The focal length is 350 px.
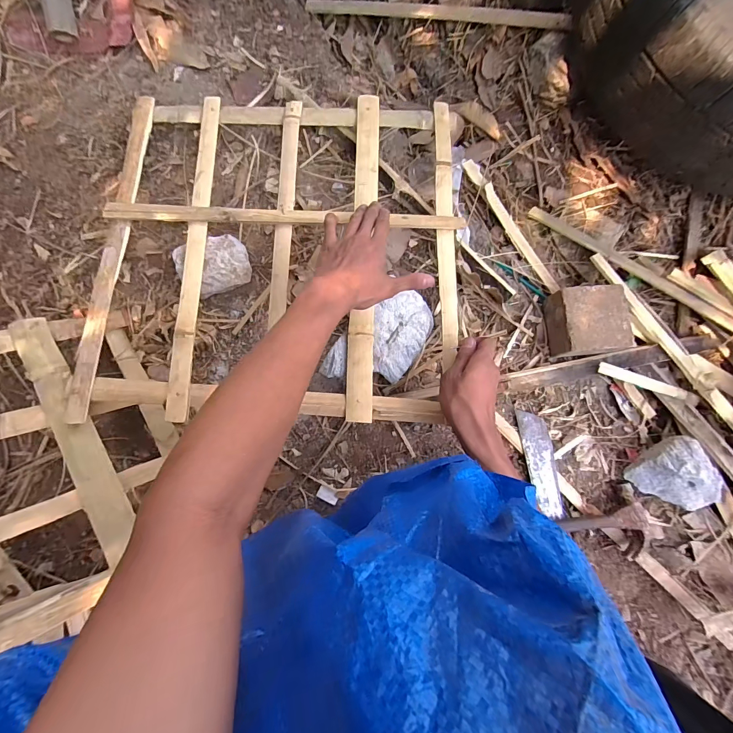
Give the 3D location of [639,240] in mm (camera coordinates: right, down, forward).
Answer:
(434, -200, 556)

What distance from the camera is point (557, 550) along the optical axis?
15.9cm

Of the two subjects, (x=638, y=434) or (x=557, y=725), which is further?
(x=638, y=434)

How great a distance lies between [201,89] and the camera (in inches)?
23.62

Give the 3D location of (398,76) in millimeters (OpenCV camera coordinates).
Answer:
(59, -533, 643)

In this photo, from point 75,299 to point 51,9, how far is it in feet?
1.50

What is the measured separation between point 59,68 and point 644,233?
101.0cm

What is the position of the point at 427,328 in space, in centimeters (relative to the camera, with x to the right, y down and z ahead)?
(8.8, -5.5, 50.7)

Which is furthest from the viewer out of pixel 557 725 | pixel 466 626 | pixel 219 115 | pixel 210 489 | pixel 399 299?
pixel 219 115

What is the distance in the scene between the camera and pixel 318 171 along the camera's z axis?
594 mm

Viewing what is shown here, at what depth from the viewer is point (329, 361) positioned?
0.49 meters

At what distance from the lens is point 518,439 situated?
0.54 m

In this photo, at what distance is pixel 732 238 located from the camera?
53.9 cm

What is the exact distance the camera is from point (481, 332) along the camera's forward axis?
56.6 centimetres

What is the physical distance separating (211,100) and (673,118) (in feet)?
2.15

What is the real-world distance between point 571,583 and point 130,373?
596mm

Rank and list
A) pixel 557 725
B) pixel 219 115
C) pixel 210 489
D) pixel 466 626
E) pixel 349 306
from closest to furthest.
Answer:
pixel 557 725 < pixel 466 626 < pixel 210 489 < pixel 349 306 < pixel 219 115

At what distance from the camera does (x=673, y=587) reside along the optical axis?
509mm

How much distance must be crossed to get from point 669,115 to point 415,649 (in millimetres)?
630

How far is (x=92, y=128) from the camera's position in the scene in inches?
23.00

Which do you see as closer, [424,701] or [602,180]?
[424,701]

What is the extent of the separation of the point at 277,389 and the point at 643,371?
0.57m

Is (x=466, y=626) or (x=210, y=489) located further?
(x=210, y=489)
